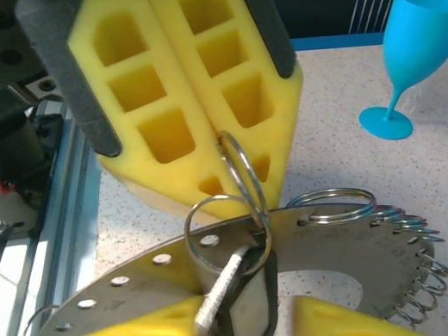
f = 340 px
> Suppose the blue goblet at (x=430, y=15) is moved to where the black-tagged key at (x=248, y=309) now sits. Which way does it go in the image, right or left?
Left.
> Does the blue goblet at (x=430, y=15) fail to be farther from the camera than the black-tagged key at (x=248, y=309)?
No.
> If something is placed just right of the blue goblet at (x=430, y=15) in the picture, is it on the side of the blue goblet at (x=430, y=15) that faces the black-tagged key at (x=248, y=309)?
No.
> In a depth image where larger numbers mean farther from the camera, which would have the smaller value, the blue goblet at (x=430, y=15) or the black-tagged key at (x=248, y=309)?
The black-tagged key.
